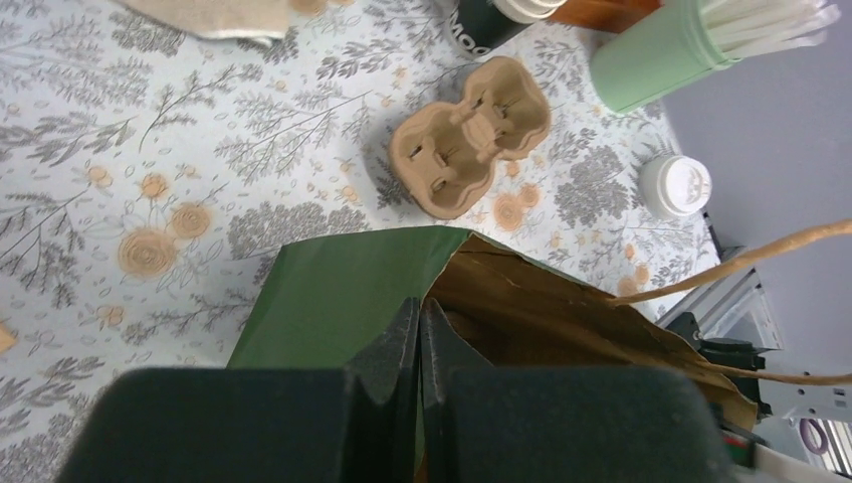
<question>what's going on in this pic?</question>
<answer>A dark gripper is over an open green paper bag on a floral-patterned tabletop, with a cardboard cup carrier and other takeout items around it.</answer>
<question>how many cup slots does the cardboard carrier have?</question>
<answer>Two</answer>
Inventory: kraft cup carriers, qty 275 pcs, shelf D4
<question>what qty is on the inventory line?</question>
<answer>275 pcs</answer>
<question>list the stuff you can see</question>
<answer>A green paper bag, a cardboard cup carrier, a dark cup with a white lid, a green container of white sticks or straws, a small white-lidded container and a beige cloth.</answer>
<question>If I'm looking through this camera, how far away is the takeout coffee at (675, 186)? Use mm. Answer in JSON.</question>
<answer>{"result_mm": 607}</answer>
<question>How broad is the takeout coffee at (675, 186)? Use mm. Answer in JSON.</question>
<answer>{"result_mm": 96}</answer>
